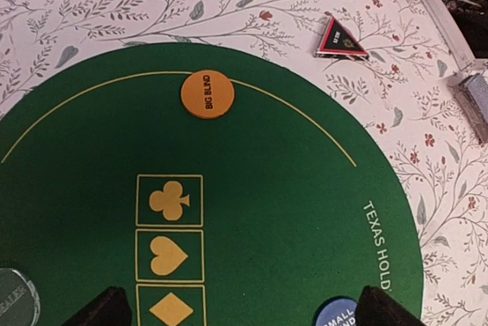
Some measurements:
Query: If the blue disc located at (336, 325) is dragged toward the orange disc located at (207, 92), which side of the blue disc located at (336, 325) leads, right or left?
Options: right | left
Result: left
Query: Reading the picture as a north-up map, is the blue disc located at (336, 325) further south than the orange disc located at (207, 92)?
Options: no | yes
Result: yes
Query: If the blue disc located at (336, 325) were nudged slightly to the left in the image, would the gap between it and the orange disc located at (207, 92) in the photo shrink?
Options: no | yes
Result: yes
